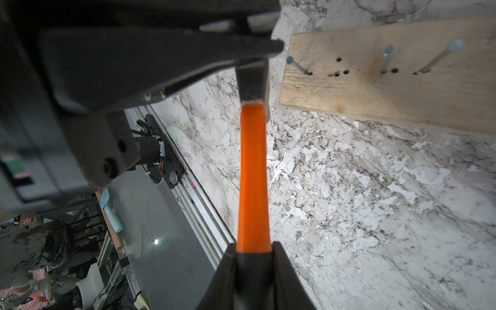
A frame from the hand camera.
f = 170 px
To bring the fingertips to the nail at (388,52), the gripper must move 123 mm right, 95 mm up and 116 mm forward.
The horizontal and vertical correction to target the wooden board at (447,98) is 161 mm right and 62 mm up.
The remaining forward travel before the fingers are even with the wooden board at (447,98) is 85 mm.
